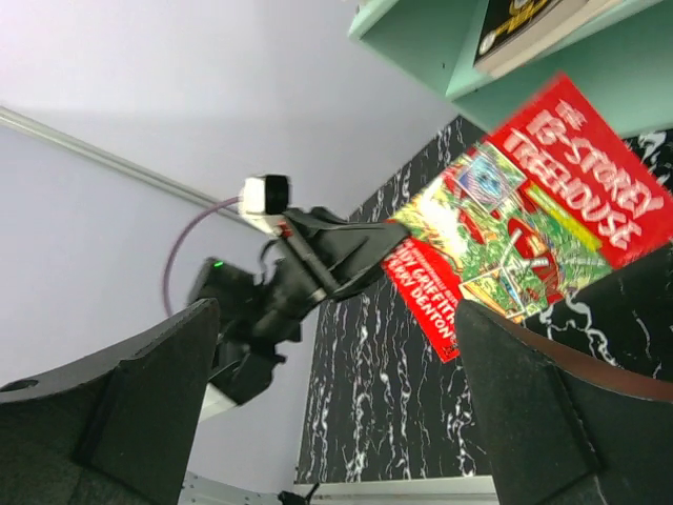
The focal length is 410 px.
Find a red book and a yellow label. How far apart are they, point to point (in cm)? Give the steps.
Red book: pixel (548, 205), depth: about 31.0 cm
Yellow label: pixel (592, 242), depth: about 30.0 cm
Difference in the image plane: about 4.0 cm
Depth difference = 31.0 - 30.0 = 1.0 cm
Straight-line distance = sqrt(difference in the image plane^2 + depth difference^2) = sqrt(4.0^2 + 1.0^2) = 4.1 cm
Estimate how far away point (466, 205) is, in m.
0.33
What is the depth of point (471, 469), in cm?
53.6
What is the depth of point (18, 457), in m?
0.06
